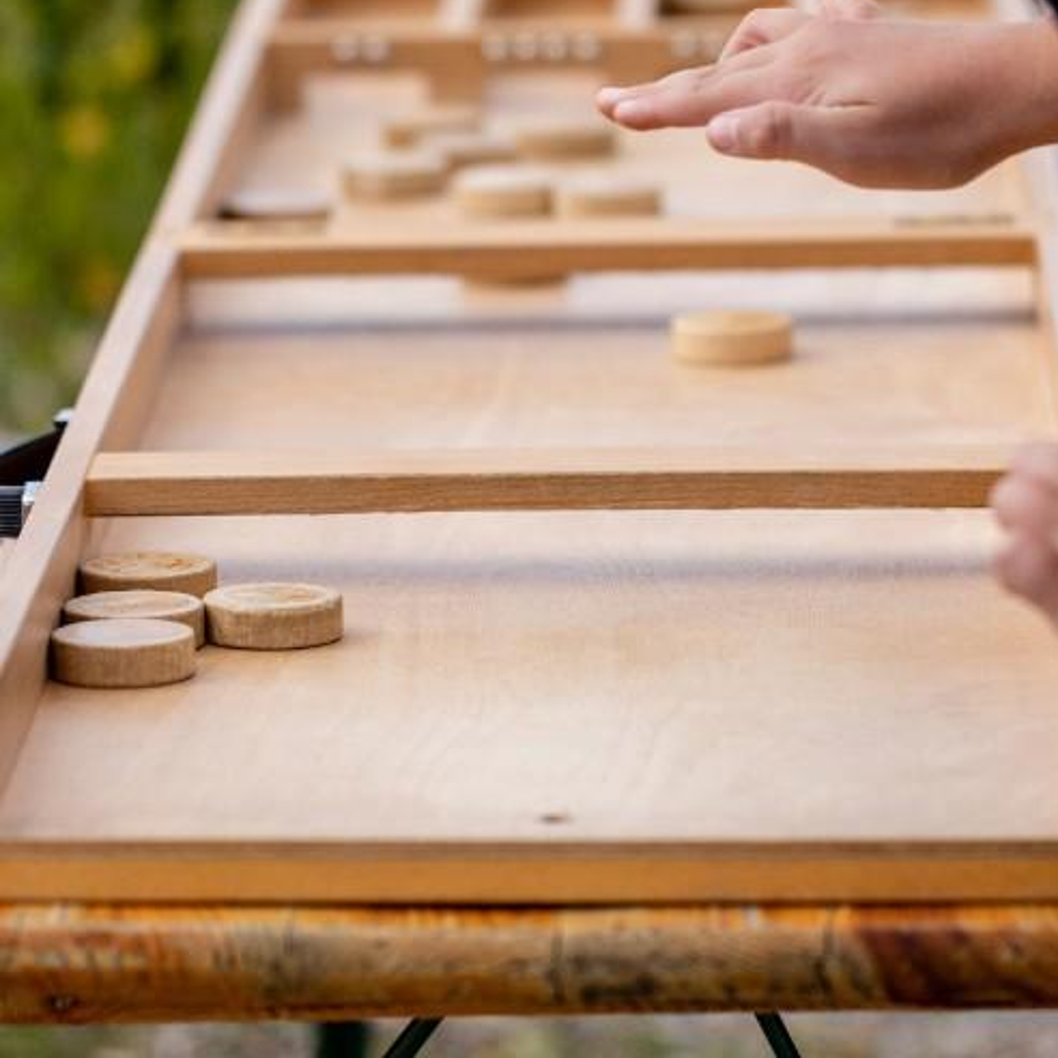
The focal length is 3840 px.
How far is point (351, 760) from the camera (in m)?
1.286
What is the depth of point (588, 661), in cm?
136.8
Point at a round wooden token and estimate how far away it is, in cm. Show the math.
Location: (123, 652)
Endpoints: (50, 654), (196, 652)
Span in the image = sqrt((196 - 50)^2 + (654 - 652)^2) = 146 px
Physical span: about 5.2 cm
Distance from the camera = focal length * physical span / span in the image = 3840 * 5.2 / 146 = 136.8 cm
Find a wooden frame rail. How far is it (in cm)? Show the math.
Location: (532, 478)
Endpoints: (87, 484), (996, 478)
Span in the image = sqrt((996 - 87)^2 + (484 - 478)^2) = 909 px
Physical span: about 34.7 cm
Distance from the camera = focal length * physical span / span in the image = 3840 * 34.7 / 909 = 146.6 cm
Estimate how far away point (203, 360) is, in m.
1.805
